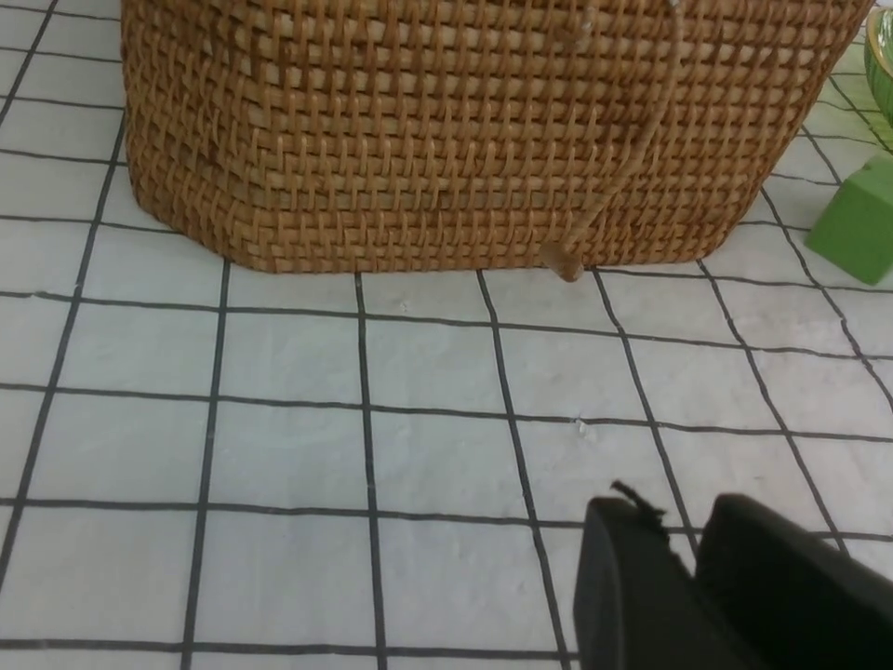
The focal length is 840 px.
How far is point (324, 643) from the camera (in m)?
0.216
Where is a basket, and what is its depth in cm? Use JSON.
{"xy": [455, 140], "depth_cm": 28.1}
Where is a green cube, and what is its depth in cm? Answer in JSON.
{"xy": [873, 219], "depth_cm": 34.7}
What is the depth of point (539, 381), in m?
0.292
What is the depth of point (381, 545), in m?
0.238
